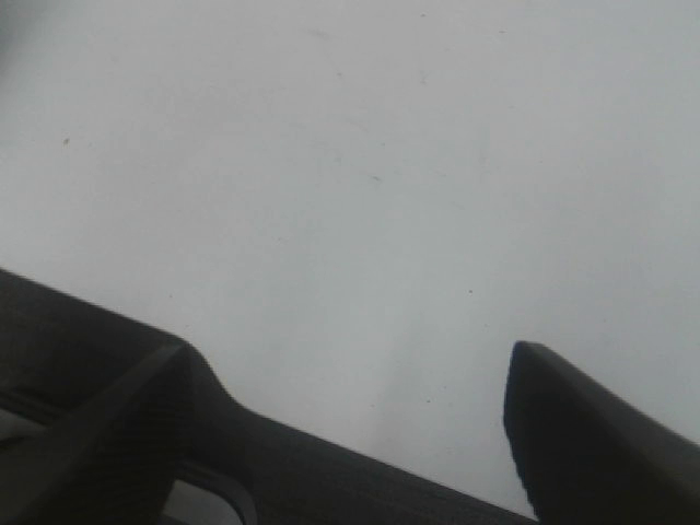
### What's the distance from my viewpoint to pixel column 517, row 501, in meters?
0.319

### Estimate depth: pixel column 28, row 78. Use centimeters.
37.0

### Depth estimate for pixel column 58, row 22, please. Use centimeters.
38.0

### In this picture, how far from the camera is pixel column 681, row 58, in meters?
0.396

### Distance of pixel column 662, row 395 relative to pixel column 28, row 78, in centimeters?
45.6

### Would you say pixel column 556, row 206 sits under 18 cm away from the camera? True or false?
false

